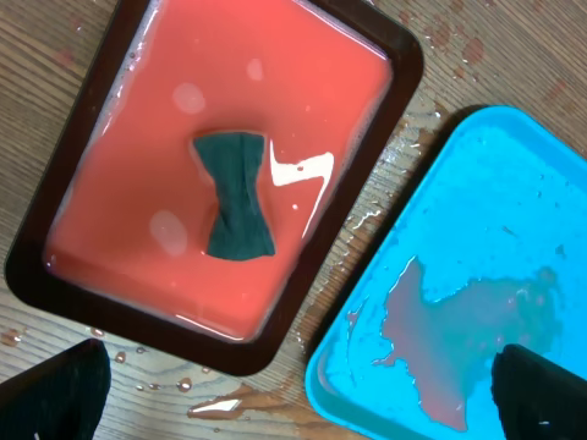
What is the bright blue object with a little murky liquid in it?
It is a shallow plastic tray.
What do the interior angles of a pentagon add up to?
The interior angles of a pentagon add up to 540 degrees.
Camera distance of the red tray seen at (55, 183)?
approx. 0.257 metres
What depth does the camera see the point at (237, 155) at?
approx. 0.266 metres
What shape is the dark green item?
It is shaped like a bow tie, narrower in the middle than at its ends.
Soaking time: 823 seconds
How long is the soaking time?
The soaking time is 823 seconds.
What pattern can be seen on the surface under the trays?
Wood grain
